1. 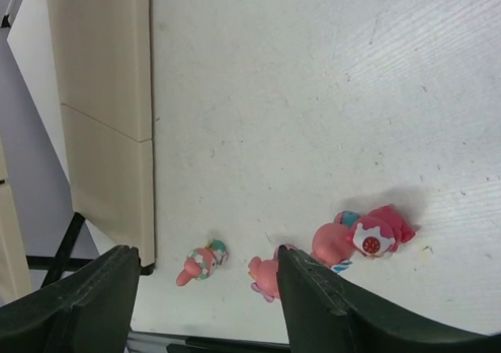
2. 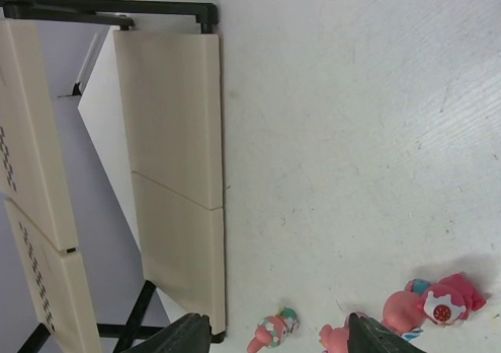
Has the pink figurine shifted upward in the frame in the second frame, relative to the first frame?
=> No.
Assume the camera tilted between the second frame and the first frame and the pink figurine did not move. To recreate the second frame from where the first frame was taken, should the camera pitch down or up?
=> Up.
